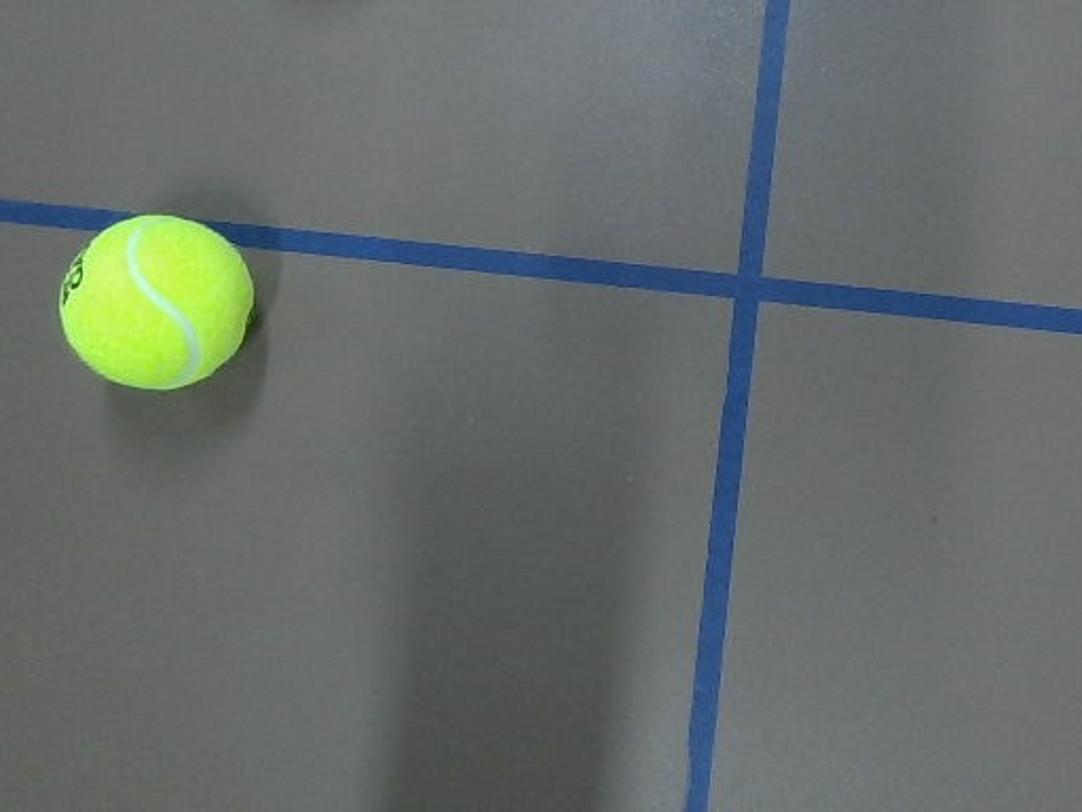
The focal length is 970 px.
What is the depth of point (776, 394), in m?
0.395
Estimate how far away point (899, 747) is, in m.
0.372
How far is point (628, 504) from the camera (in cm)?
39.2
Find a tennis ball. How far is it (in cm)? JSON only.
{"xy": [155, 299], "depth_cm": 35.3}
